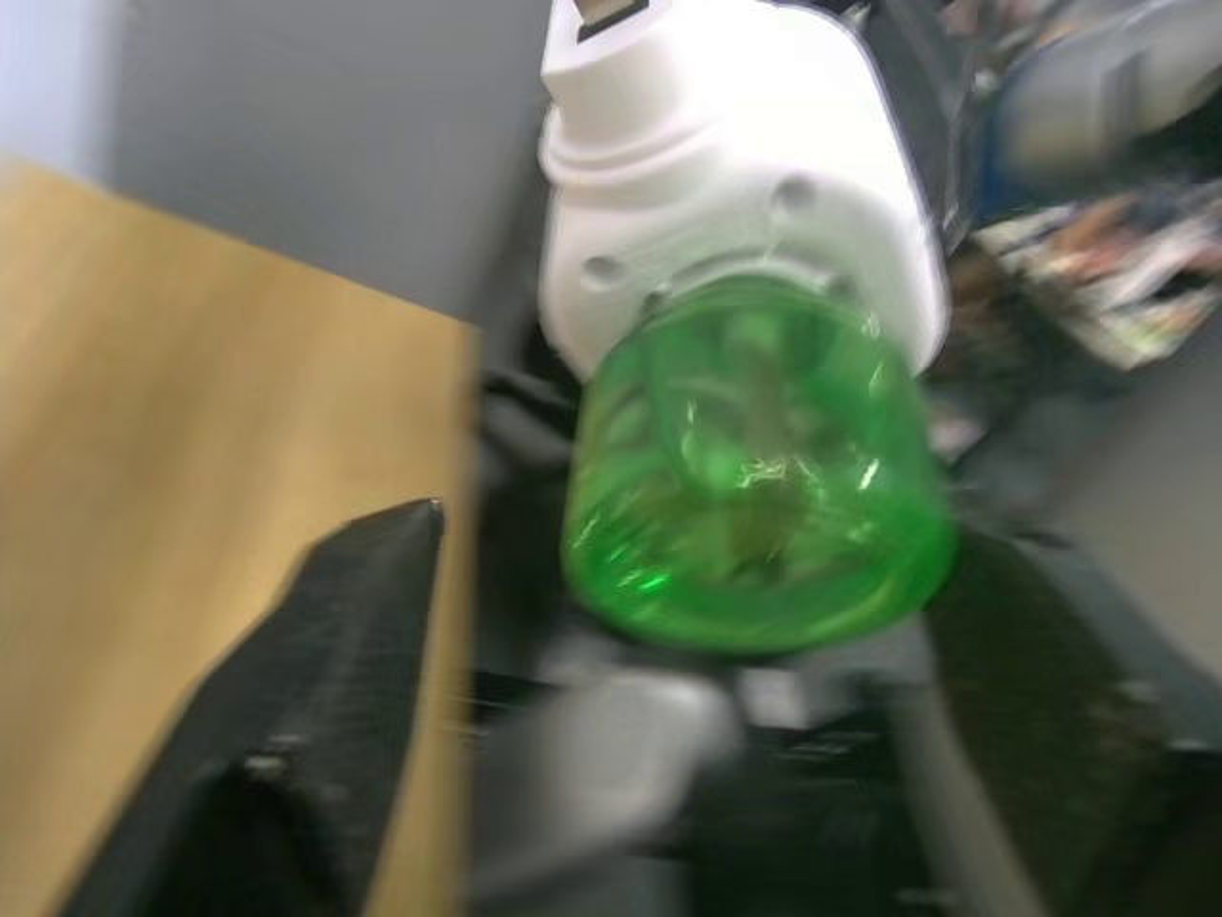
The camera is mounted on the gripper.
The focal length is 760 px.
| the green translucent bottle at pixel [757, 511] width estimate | 4.3 centimetres. |
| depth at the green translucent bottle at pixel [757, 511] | 8.2 centimetres. |
